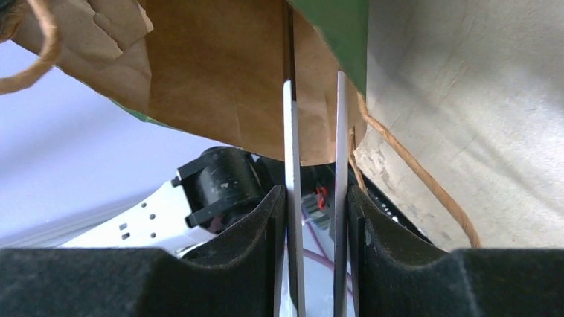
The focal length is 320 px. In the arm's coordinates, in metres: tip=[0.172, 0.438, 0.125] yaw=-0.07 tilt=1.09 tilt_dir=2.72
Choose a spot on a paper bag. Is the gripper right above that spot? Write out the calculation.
Paper bag: at (182, 59)
Spot straight below the gripper: (478, 133)
Gap right in the image ≈ -0.094 m
Gap up in the image ≈ 0.043 m
Image right, in the arm's axes = (cos(yaw), sin(yaw)) = (cos(-0.07), sin(-0.07)) = (0.998, -0.070)
Image up, in the arm's axes = (-sin(yaw), cos(yaw)) = (0.070, 0.998)
Move = gap right × image right + gap up × image up = -0.094 × (0.998, -0.070) + 0.043 × (0.070, 0.998) = (-0.091, 0.049) m
Goal = tip + move = (0.172, 0.438) + (-0.091, 0.049) = (0.081, 0.487) m
Distance to move = √((-0.091)² + 0.049²) = 0.103 m
Lined up (within 0.02 m)? 0.103 ≥ 0.02, so no
